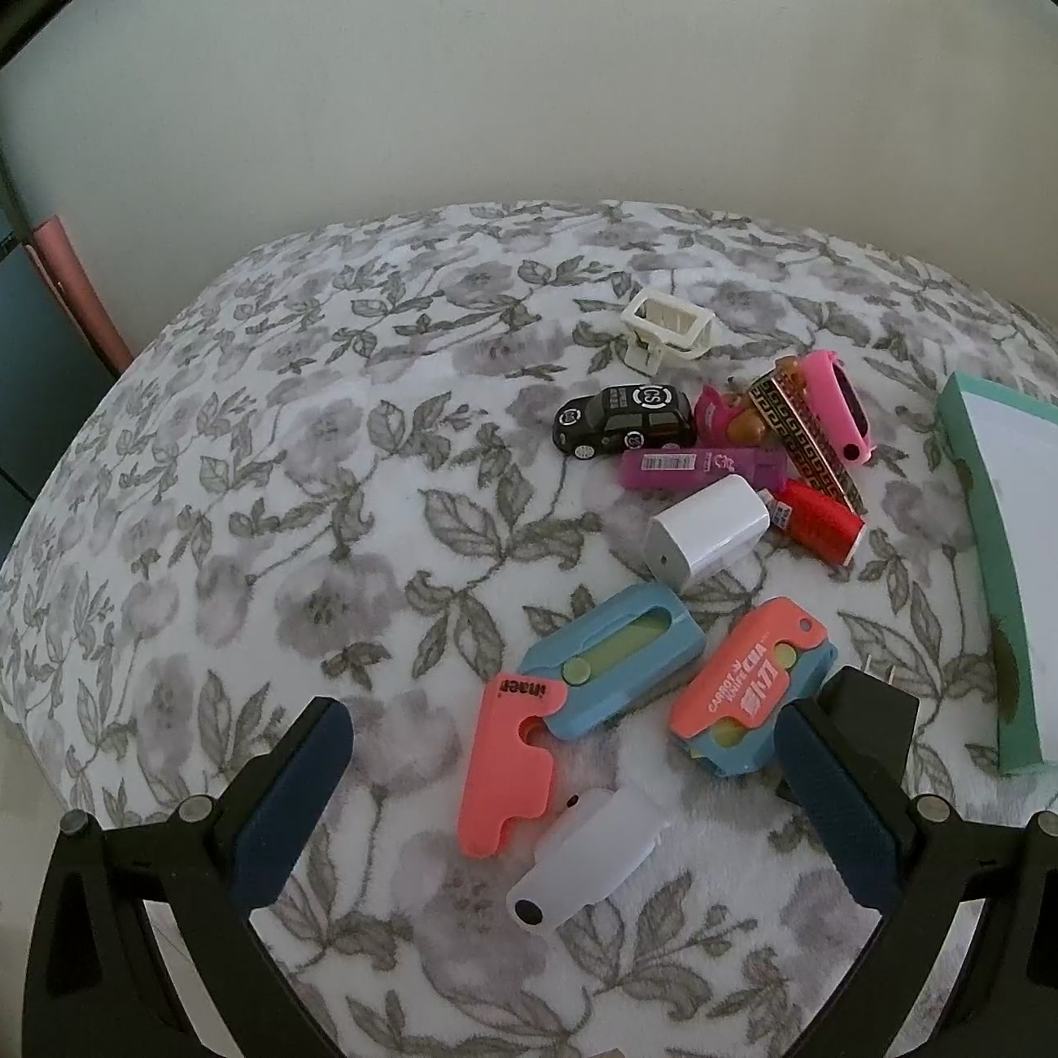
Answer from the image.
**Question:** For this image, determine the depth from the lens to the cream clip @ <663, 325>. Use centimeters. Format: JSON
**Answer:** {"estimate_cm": 28.6}

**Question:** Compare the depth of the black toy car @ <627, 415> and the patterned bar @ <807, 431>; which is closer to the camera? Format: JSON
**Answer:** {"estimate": "patterned bar"}

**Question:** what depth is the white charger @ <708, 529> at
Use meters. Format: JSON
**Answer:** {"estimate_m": 0.182}

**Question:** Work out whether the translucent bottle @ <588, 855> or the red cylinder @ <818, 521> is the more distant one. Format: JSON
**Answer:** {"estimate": "red cylinder"}

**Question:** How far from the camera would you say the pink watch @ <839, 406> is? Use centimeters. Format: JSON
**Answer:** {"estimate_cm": 19.8}

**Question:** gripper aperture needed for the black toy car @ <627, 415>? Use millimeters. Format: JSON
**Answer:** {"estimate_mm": 32}

